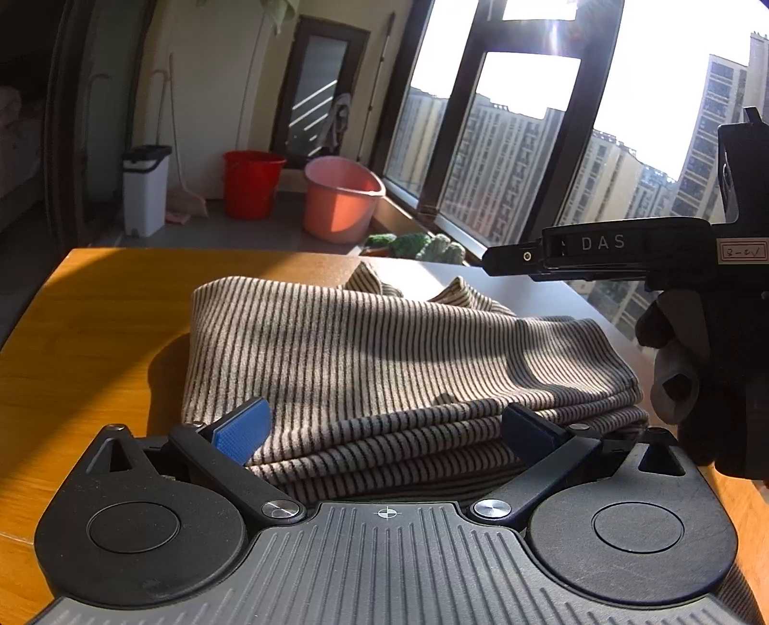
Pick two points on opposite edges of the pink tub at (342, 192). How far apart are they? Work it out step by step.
Real span ≈ 34.4 cm
Edge pixels: (307, 185), (371, 216)
Span in the image = √((371 - 307)² + (216 - 185)²) = 71 px
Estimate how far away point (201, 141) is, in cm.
155.5
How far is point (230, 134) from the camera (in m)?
1.638
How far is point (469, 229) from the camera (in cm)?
149.0
